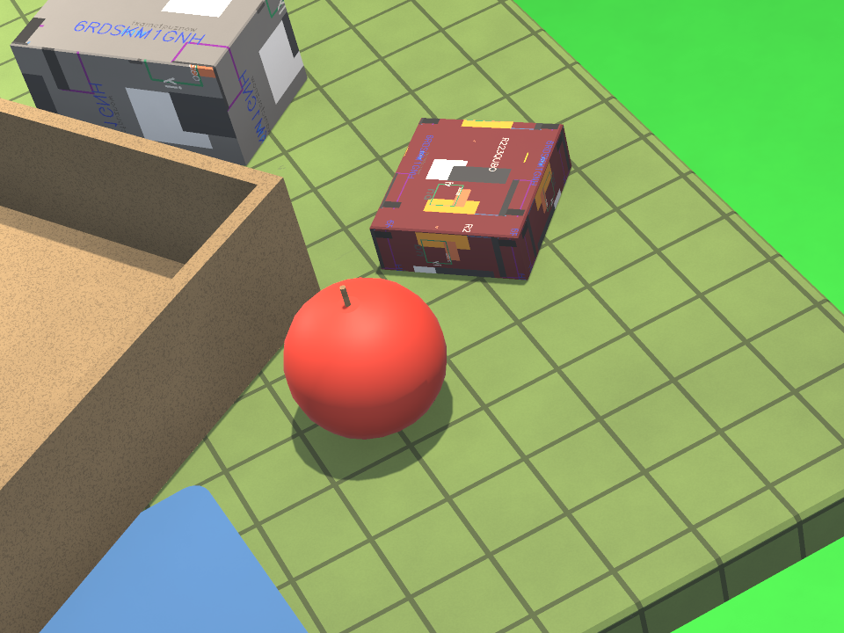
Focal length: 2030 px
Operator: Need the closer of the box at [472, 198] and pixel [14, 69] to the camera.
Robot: The box at [472, 198]
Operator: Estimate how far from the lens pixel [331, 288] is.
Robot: About 866 mm
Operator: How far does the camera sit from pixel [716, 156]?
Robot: About 1965 mm
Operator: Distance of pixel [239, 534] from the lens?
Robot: About 861 mm
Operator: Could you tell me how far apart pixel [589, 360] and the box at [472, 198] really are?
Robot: About 102 mm
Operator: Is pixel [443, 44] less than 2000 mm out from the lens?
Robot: Yes
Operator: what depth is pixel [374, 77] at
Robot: About 1070 mm
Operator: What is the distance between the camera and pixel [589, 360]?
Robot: About 891 mm
